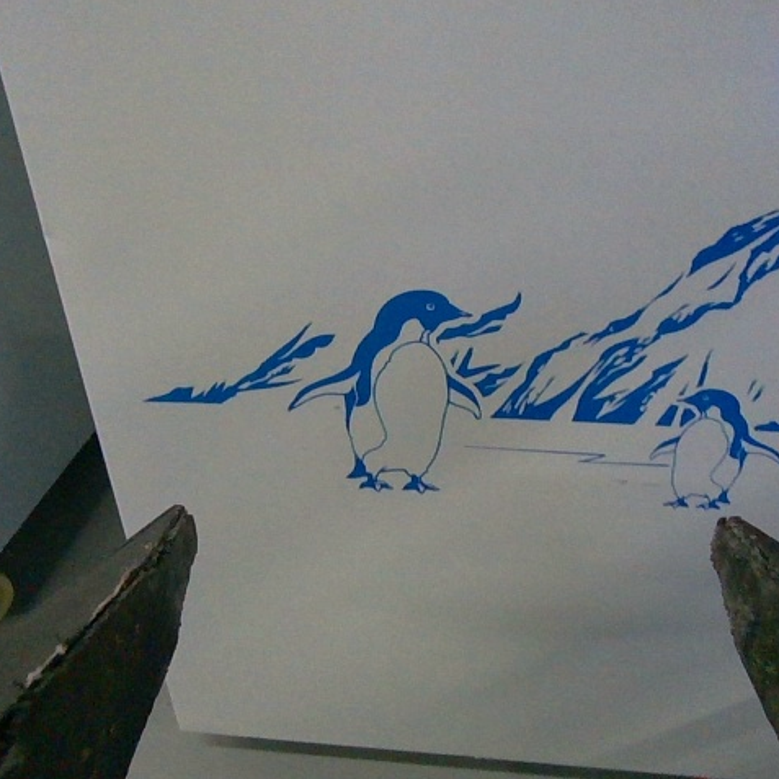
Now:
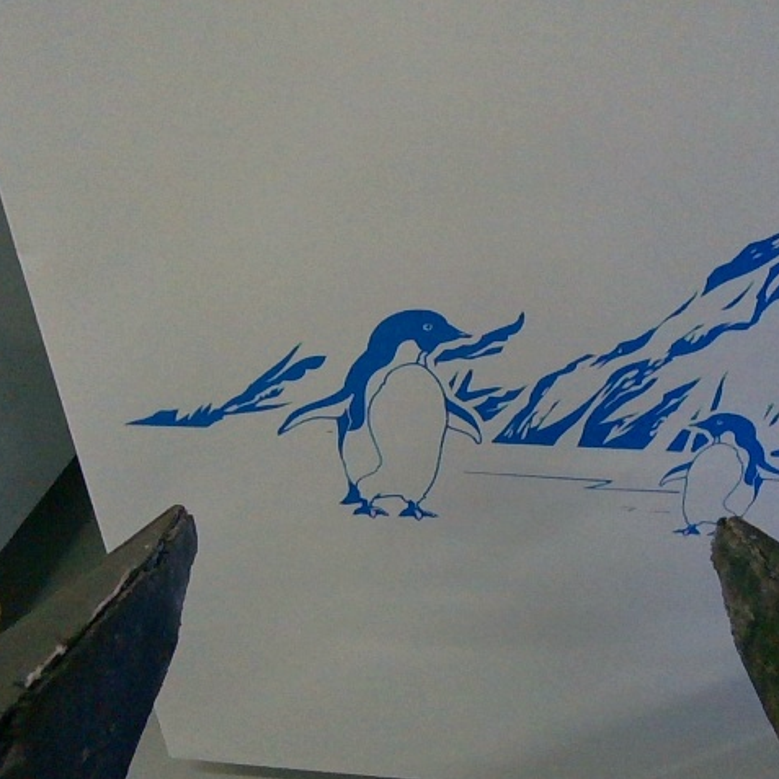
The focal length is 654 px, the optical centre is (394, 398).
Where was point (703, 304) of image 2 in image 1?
[688, 285]
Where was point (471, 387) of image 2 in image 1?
[471, 365]
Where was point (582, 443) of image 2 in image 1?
[576, 418]
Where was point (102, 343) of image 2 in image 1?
[122, 323]
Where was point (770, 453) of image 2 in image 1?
[753, 427]
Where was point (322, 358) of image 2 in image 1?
[331, 337]
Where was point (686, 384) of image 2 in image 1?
[674, 361]
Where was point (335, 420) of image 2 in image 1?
[343, 396]
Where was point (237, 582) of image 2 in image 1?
[248, 554]
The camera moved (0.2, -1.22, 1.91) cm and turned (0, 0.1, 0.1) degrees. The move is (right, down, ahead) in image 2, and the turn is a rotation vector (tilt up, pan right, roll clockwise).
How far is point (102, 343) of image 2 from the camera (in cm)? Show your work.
Match in image 1: (122, 323)
Lens distortion: small
Without the rotation = (122, 323) rotated by (0, -0.1, -0.1) degrees = (121, 323)
Disparity in y = 323 - 343 = -20 px
Pixels from centre = 323 - 398 = -75 px
Depth = (focal length * move down - pixels from centre * move ahead) / disparity = (654 * (-1.22) - (-75) * 1.91) / (-20) = (-797.88 - (-143.25)) / (-20) = -654.63 / (-20) = 32.7 cm
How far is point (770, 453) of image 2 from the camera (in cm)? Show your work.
Match in image 1: (753, 427)
Lens distortion: small
Without the rotation = (753, 427) rotated by (0, -0.1, -0.1) degrees = (752, 426)
Disparity in y = 426 - 453 = -27 px
Pixels from centre = 426 - 398 = 28 px
Depth = (focal length * move down - pixels from centre * move ahead) / disparity = (654 * (-1.22) - 28 * 1.91) / (-27) = (-797.88 - 53.48) / (-27) = -851.36 / (-27) = 31.5 cm
